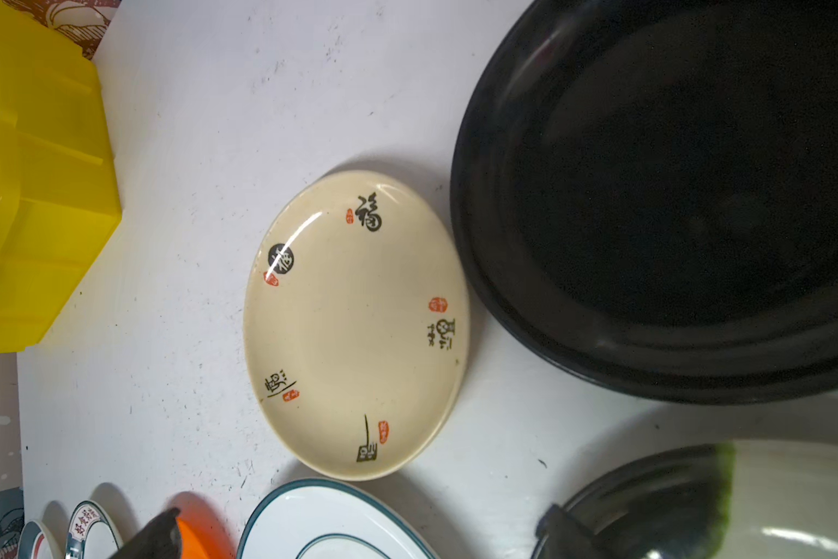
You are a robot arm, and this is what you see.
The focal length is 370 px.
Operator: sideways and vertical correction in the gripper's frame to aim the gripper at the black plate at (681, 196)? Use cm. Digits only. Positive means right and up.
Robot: [10.9, 6.7]
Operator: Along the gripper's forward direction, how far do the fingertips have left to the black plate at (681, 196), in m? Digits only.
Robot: 0.066
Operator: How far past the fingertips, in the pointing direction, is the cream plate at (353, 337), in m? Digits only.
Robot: 0.122
